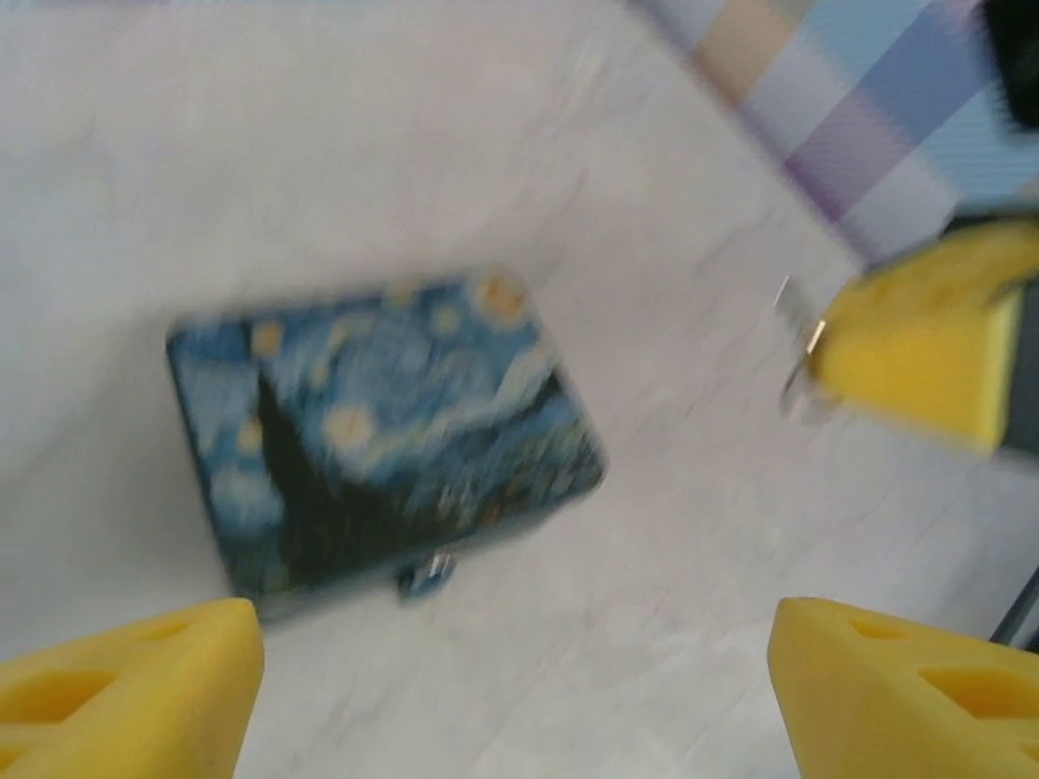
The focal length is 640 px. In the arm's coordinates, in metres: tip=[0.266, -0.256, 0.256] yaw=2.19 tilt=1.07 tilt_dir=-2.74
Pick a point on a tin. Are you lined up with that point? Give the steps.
Tin: pixel (382, 438)
Spot straight below the gripper: (324, 745)
Offset right in the image ≈ 0.000 m
Offset up in the image ≈ 0.112 m
Image right, in the arm's axes = (cos(yaw), sin(yaw)) = (cos(2.19), sin(2.19)) = (-0.580, 0.814)
Image up, in the arm's axes = (-sin(yaw), cos(yaw)) = (-0.814, -0.580)
Move = offset right × image right + offset up × image up = 0.000 × (-0.580, 0.814) + 0.112 × (-0.814, -0.580) = (-0.091, -0.065) m
Goal = tip + move = (0.266, -0.256) + (-0.091, -0.065) = (0.175, -0.321) m
Length of the move = √((-0.091)² + (-0.065)²) = 0.112 m
Lined up (within 0.02 m)? 0.112 ≥ 0.02, so no
